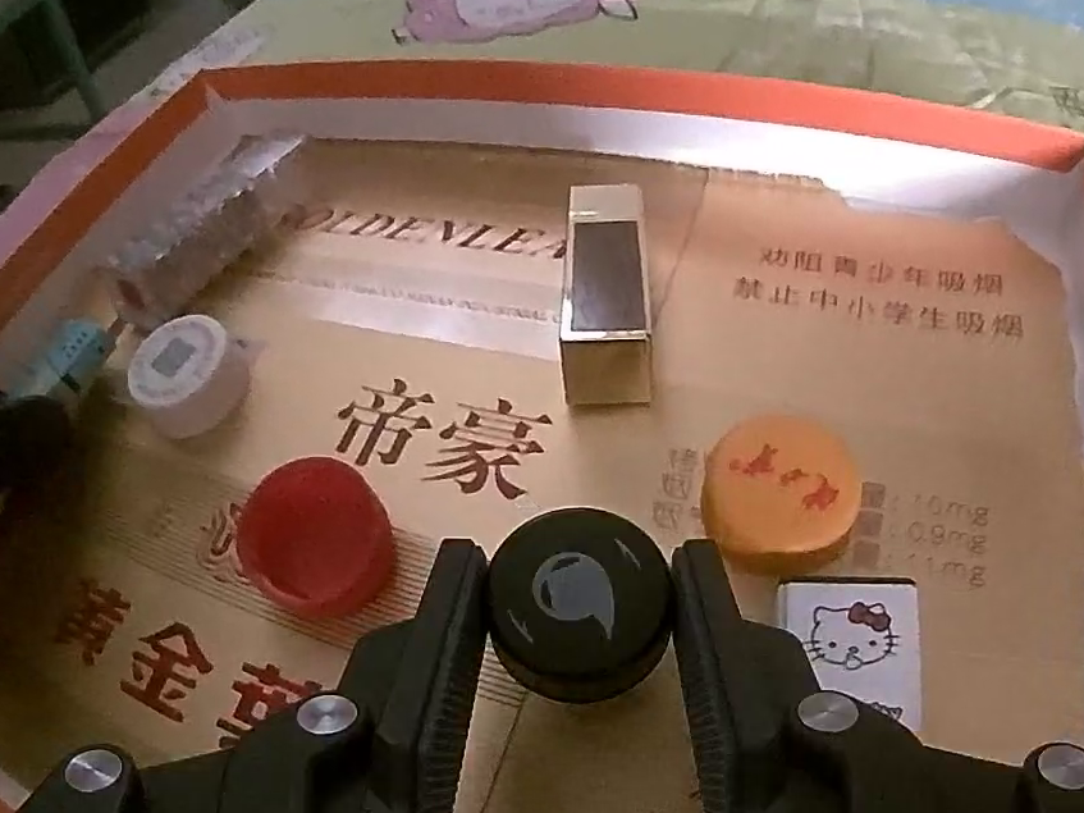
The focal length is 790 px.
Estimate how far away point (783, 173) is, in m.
0.215
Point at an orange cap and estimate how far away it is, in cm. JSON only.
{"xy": [781, 484], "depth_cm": 13.6}
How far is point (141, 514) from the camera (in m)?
0.162
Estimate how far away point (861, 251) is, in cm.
19.5
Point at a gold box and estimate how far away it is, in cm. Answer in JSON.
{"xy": [604, 296], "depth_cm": 16.3}
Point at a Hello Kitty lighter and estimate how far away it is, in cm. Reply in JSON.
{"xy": [841, 635], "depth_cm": 11.8}
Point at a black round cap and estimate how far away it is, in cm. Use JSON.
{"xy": [580, 606], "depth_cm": 11.3}
